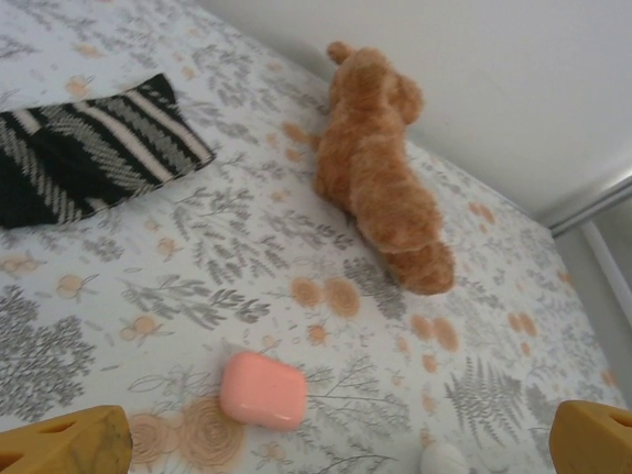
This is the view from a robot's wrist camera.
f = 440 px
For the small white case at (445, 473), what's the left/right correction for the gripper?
From here, 0.088 m right.
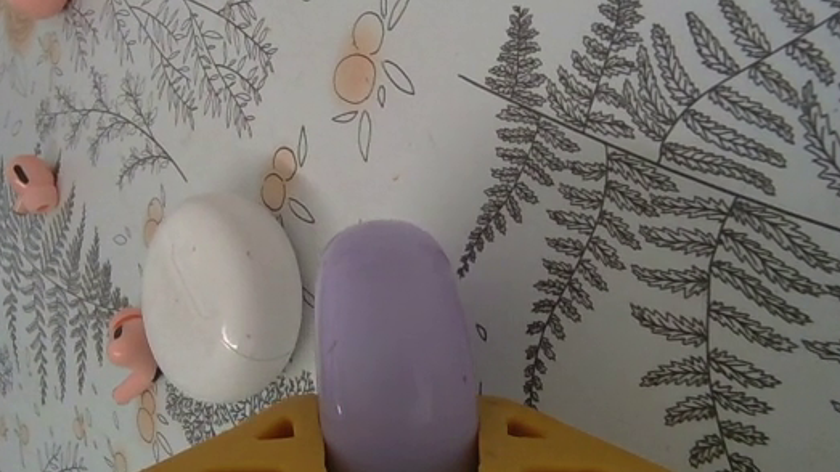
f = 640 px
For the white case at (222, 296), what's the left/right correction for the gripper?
From here, 0.039 m left.
